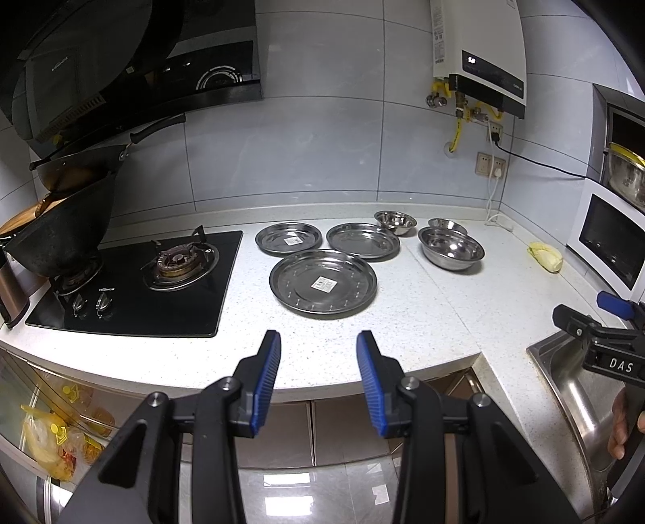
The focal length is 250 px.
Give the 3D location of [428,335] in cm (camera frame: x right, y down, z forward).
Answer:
(18.3, 10.8, 37.9)

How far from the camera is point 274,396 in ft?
1.018

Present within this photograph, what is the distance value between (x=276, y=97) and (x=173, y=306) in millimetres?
591

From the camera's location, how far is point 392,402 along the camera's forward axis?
7.1 cm

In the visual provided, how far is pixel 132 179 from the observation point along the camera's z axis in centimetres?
60.3

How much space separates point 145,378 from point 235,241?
43.4cm

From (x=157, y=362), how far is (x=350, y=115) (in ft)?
2.476

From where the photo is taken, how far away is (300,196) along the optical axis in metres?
0.739

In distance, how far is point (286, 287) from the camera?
48.1 centimetres

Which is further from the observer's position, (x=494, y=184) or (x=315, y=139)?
(x=494, y=184)

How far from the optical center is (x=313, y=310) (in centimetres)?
42.0

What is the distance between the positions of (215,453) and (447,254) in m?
0.656

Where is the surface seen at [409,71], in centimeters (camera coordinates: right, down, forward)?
(27.4, -60.4, 53.1)

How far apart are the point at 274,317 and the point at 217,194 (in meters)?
0.485

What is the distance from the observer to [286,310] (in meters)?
0.431

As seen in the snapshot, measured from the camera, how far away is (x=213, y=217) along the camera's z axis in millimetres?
719

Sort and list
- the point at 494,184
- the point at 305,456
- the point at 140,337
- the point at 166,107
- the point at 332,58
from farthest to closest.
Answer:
the point at 494,184 → the point at 305,456 → the point at 332,58 → the point at 166,107 → the point at 140,337

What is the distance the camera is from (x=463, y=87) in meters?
0.446

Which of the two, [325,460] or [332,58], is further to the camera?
[325,460]

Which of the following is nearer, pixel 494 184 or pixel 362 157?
pixel 362 157

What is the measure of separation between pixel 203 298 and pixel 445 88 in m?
0.869

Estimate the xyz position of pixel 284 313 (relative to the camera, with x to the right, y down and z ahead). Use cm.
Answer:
(-6.1, 7.4, 42.7)

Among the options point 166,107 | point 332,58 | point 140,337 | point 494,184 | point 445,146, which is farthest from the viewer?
point 494,184
